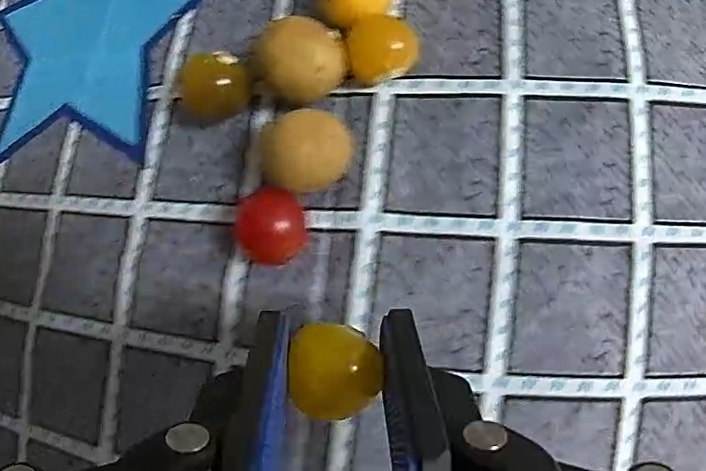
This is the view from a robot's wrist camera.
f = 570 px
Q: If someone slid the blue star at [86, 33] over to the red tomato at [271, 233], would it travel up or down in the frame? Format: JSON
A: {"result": "down"}
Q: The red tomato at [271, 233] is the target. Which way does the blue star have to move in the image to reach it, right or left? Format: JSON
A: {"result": "right"}
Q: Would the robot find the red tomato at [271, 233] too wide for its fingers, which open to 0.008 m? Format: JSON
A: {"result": true}
